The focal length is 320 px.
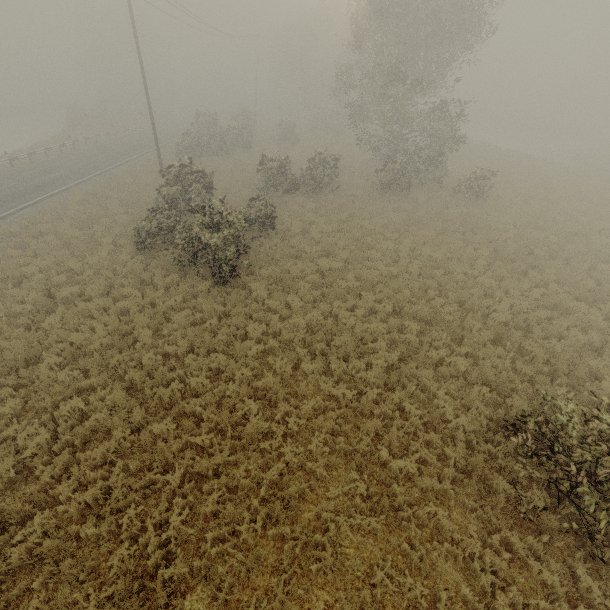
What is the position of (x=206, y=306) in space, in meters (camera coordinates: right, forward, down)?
(-3.59, 11.79, 0.05)

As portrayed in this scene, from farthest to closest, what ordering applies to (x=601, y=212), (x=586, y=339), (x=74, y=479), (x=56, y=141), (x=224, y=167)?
(x=56, y=141) → (x=224, y=167) → (x=601, y=212) → (x=586, y=339) → (x=74, y=479)

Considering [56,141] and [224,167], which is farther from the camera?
[56,141]

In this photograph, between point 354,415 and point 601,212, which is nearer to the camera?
point 354,415

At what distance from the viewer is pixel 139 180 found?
82.7 feet

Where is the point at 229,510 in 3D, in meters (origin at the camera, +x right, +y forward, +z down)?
(-1.49, 6.46, 4.09)

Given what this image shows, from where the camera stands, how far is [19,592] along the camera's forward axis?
18.9ft

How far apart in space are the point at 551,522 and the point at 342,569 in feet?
13.7

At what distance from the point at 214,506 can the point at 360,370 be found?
525 centimetres

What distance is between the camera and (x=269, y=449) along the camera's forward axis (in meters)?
7.72

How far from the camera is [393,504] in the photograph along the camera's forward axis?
265 inches

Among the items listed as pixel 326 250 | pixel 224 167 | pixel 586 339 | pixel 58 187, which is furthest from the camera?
pixel 224 167

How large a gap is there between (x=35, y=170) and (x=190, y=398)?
2885 centimetres

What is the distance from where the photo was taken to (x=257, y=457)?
7.77 m

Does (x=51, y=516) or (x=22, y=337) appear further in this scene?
(x=22, y=337)

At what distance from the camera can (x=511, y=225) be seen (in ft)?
61.4

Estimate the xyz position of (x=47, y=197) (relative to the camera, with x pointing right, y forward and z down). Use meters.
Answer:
(-17.15, 21.53, -7.17)

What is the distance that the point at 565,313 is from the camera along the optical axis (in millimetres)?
12421

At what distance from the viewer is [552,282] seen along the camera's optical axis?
13605 millimetres
